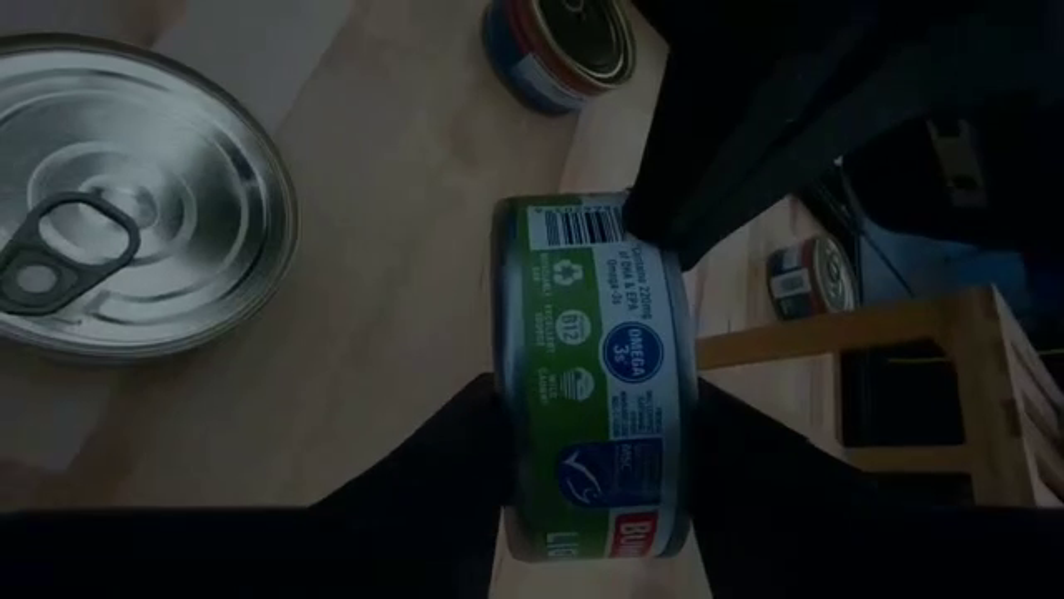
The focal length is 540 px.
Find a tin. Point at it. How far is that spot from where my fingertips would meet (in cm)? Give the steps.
Where the fingertips would meet: at (590, 394), depth ≈ 10.9 cm
Tin: at (596, 376), depth ≈ 8.9 cm
Ahead = object depth - fingertip depth = 8.9 - 10.9 = -2.0 cm
Right of the fingertips ≈ -0.1 cm
Down from the fingertips ≈ -0.6 cm
Total distance = √(ahead² + right² + down²) = √((-2.0)² + (-0.1)² + (-0.6)²) = 2.1 cm
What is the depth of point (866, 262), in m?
0.594
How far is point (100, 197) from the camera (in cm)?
13.6
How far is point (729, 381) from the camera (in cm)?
38.7
